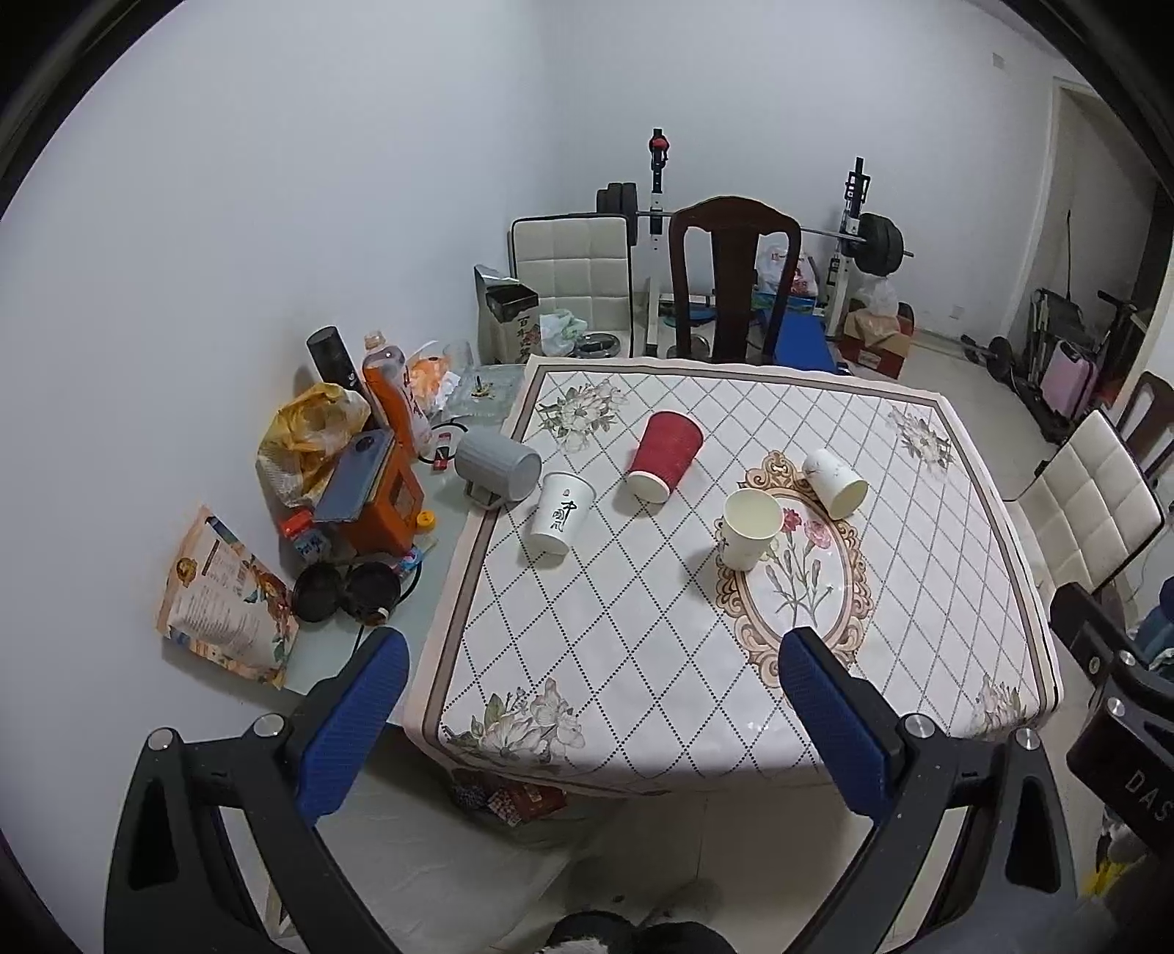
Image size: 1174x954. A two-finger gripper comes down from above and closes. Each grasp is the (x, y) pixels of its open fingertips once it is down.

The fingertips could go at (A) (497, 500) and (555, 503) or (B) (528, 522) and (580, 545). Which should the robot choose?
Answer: B

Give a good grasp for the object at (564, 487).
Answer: [[532, 511], [589, 520]]

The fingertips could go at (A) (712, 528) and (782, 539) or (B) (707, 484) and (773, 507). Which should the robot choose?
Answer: A

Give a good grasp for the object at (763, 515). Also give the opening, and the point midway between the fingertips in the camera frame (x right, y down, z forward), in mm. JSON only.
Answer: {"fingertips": [[715, 517], [783, 541]], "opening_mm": 90, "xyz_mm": [192, 39, 519]}

